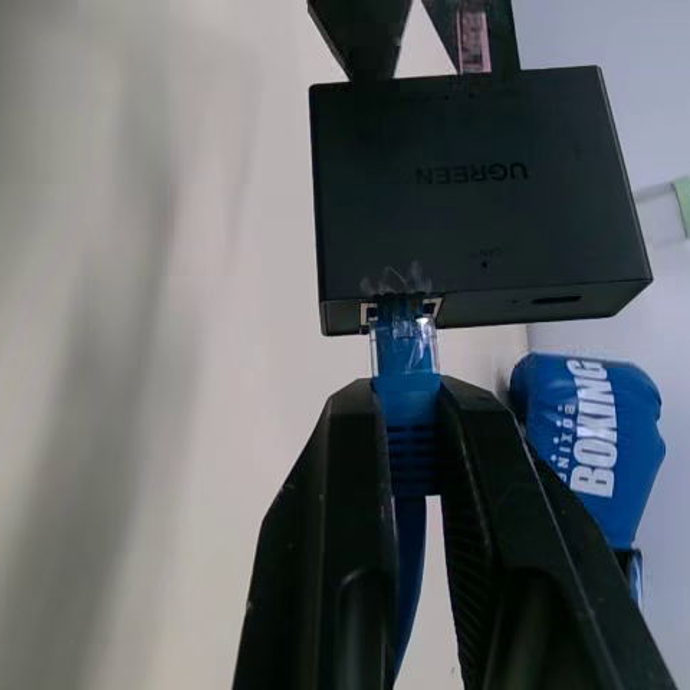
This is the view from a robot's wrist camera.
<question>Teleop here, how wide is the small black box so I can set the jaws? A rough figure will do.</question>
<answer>6 centimetres</answer>
